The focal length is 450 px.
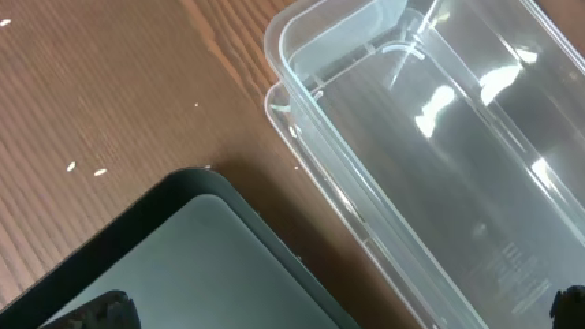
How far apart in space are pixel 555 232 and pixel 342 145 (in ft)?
0.626

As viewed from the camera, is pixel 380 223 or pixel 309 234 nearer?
pixel 380 223

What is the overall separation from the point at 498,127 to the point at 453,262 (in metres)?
0.105

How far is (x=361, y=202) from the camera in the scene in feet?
0.945

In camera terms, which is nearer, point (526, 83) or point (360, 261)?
point (360, 261)

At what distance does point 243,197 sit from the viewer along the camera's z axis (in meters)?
0.290

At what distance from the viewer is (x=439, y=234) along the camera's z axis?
11.57 inches

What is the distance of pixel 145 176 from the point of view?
30.0cm

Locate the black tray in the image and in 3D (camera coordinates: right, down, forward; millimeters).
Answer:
(175, 306), at (-70, 87, 282)

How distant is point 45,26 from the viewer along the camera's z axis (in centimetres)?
32.3

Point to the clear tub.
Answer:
[502, 183]

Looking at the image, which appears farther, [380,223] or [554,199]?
[554,199]

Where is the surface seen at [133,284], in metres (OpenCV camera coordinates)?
(-0.096, 0.073, 0.284)

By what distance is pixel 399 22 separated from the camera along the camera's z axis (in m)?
0.318

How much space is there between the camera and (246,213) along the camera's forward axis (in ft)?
0.949

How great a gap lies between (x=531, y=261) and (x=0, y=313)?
0.324m

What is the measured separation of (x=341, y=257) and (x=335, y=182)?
50 millimetres

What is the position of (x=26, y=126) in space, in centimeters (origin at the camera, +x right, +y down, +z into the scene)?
(-17.1, -2.5, 30.6)

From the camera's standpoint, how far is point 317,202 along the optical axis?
297mm
